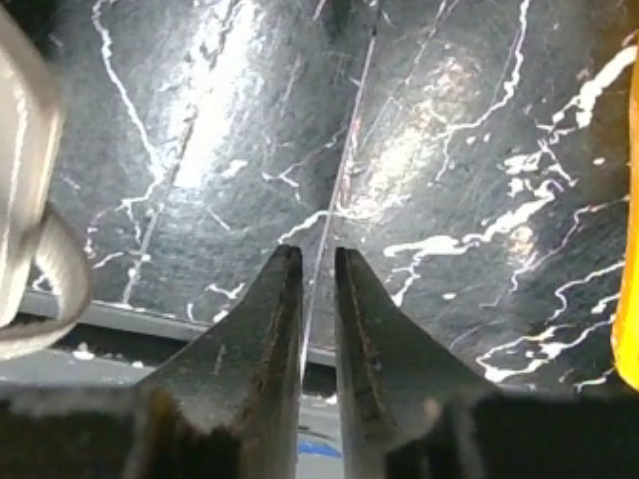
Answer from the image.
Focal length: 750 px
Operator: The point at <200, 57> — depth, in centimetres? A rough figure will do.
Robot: 15 centimetres.
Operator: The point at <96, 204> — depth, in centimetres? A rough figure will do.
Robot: 20 centimetres.
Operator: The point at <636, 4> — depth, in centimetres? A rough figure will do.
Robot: 13 centimetres.
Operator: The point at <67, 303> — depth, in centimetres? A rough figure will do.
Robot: 12 centimetres.
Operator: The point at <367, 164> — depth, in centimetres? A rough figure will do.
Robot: 18 centimetres.
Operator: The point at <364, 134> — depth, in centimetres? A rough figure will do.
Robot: 17 centimetres.
